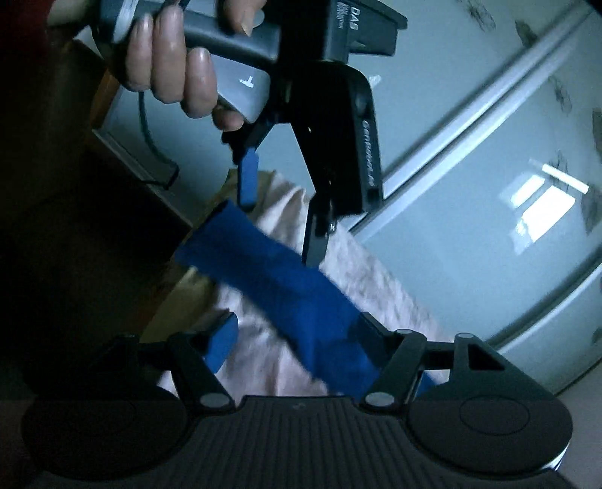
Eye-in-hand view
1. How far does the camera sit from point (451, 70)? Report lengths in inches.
around 20 inches
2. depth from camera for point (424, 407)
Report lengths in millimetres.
around 50 millimetres
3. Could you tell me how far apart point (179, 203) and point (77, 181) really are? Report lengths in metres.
around 0.44 metres
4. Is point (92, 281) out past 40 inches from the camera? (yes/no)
no
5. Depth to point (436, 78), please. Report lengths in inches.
around 20 inches
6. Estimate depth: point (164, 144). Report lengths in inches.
around 28 inches
